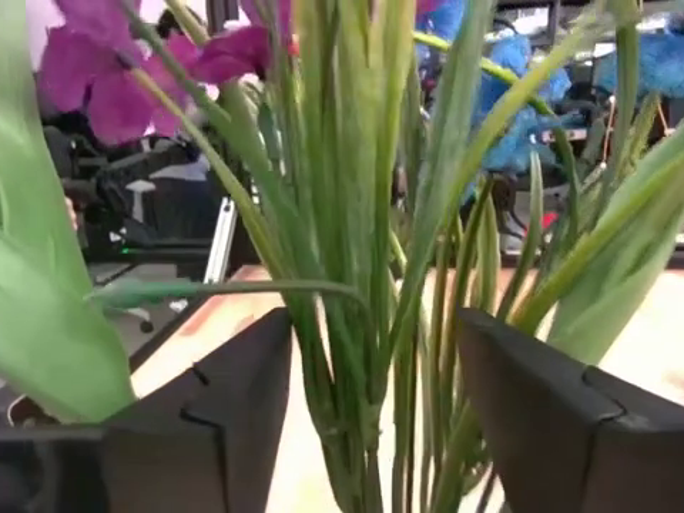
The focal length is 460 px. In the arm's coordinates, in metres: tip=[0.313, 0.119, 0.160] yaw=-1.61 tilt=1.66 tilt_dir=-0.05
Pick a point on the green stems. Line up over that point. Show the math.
Green stems: at (366, 328)
Where the gripper would land: (386, 331)
Offset right in the picture ≈ -0.005 m
Offset up in the picture ≈ 0.001 m
Picture right, in the arm's axes = (cos(yaw), sin(yaw)) = (cos(-1.61), sin(-1.61)) = (-0.039, -0.999)
Picture up, in the arm's axes = (-sin(yaw), cos(yaw)) = (0.999, -0.039)
Move = offset right · picture right + offset up · picture up = -0.005 · (-0.039, -0.999) + 0.001 · (0.999, -0.039) = (0.001, 0.005) m
New position = tip + move = (0.313, 0.119) + (0.001, 0.005) = (0.314, 0.124) m
Length of the move = √(0.001² + 0.005²) = 0.005 m
Lined up already (within 0.02 m)? 0.005 < 0.02, so yes
